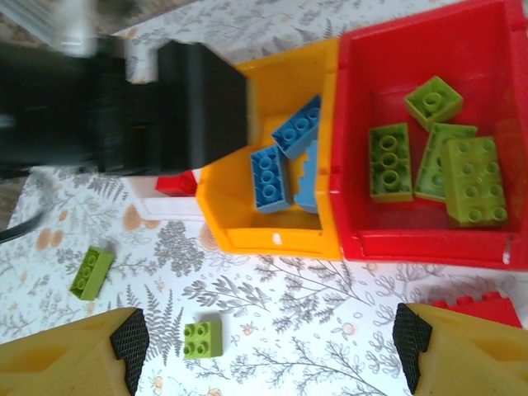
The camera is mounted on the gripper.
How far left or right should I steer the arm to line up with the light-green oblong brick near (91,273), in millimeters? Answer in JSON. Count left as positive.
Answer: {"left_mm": 223}
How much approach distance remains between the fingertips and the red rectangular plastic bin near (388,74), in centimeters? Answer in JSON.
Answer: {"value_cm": 23.5}
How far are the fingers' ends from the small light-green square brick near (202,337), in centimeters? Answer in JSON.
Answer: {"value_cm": 24.0}
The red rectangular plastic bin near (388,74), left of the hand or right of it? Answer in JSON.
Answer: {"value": "right"}
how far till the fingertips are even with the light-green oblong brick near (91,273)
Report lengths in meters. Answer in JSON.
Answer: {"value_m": 0.261}
